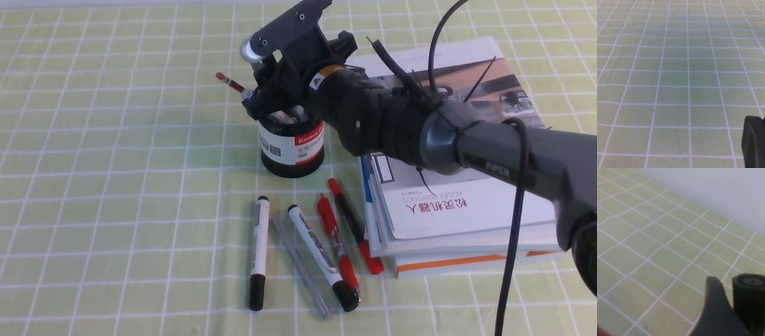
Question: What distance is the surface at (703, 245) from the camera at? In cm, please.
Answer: 33.1 cm

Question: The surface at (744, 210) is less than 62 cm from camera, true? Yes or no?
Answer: yes

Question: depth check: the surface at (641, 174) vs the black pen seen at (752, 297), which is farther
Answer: the surface at (641, 174)

